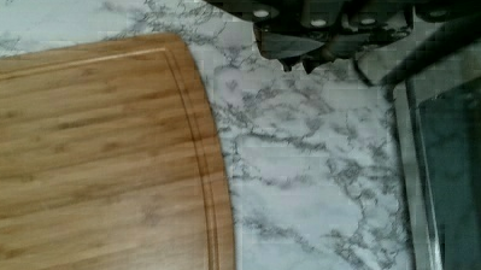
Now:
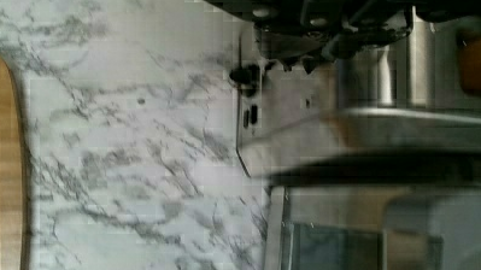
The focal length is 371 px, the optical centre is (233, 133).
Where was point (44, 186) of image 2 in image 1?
[222, 121]
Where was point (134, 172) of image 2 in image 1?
[280, 101]
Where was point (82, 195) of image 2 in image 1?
[249, 123]
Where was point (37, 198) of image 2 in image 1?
[221, 130]
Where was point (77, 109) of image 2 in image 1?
[230, 63]
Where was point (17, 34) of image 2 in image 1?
[178, 19]
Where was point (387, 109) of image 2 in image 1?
out of view
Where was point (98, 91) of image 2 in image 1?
[241, 47]
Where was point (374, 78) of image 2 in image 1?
out of view
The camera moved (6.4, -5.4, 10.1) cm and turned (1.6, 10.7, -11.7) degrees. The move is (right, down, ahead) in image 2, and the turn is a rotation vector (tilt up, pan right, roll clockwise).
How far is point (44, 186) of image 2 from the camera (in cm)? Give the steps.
In image 1: (222, 121)
Lens distortion: small
Without the rotation = (222, 121) rotated by (-1.6, -10.7, 11.7) degrees = (154, 122)
Disparity in x = 154 - 44 = 110 px
Pixels from centre = 154 - 233 = -79 px
Depth = (focal length * move right - pixels from centre * move ahead) / disparity = (371 * 6.4 - (-79) * 10.1) / 110 = (2374.4 - (-797.9)) / 110 = 3172.3 / 110 = 28.8 cm
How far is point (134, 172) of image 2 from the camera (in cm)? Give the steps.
In image 1: (280, 101)
Lens distortion: small
Without the rotation = (280, 101) rotated by (-1.6, -10.7, 11.7) degrees = (215, 115)
Disparity in x = 215 - 134 = 81 px
Pixels from centre = 215 - 233 = -18 px
Depth = (focal length * move right - pixels from centre * move ahead) / disparity = (371 * 6.4 - (-18) * 10.1) / 81 = (2374.4 - (-181.8)) / 81 = 2556.2 / 81 = 31.6 cm
